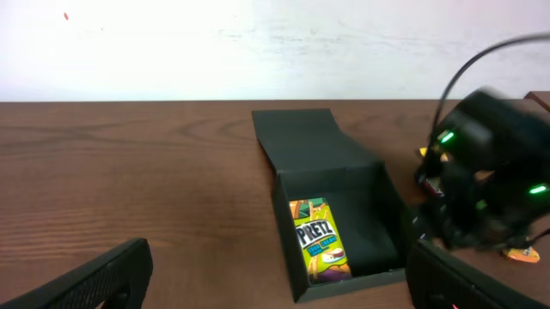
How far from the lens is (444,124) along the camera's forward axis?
10.78 inches

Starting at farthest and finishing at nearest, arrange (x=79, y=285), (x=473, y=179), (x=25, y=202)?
1. (x=25, y=202)
2. (x=473, y=179)
3. (x=79, y=285)

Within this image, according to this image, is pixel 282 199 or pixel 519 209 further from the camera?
pixel 282 199

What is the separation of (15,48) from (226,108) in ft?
1.361

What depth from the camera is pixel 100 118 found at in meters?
0.583

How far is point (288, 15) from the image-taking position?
1.924 feet

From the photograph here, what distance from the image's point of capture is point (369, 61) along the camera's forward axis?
706 mm

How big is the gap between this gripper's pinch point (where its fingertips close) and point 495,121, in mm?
253

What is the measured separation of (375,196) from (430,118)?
0.368 metres

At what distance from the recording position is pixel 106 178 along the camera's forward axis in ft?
1.624

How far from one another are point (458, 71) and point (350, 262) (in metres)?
0.643

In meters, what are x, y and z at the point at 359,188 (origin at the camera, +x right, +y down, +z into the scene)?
(0.160, 0.064, 0.541)

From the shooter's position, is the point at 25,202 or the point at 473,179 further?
the point at 25,202

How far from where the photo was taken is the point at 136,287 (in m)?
0.087

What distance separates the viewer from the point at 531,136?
0.236 metres

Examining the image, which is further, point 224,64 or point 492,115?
point 224,64

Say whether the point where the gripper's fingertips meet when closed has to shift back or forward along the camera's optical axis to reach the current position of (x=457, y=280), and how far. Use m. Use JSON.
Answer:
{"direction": "back", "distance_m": 0.026}

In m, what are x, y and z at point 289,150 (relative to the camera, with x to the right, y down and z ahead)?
(0.024, -0.009, 0.539)

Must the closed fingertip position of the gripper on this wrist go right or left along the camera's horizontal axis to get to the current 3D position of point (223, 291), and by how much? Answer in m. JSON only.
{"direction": "left", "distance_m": 0.077}

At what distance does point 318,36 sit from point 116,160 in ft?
1.632

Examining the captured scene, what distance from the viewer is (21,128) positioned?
0.538 m

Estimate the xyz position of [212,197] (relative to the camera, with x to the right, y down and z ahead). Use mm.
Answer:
(-115, 76, 500)

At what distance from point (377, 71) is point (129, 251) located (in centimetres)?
76.3

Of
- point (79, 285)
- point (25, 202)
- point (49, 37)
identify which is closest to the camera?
point (79, 285)

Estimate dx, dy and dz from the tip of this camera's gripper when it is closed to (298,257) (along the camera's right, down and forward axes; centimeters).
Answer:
(3.1, 10.9, 29.7)

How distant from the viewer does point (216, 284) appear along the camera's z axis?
0.408m

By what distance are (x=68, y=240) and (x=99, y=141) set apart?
20.5 centimetres
